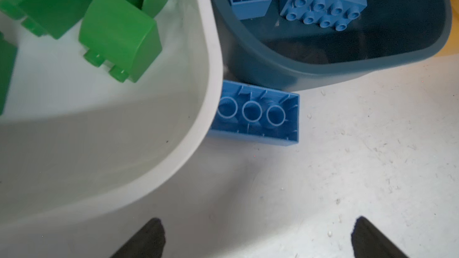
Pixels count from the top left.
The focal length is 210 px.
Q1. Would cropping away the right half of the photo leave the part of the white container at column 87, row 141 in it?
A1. yes

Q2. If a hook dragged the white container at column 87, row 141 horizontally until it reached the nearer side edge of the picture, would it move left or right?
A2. left

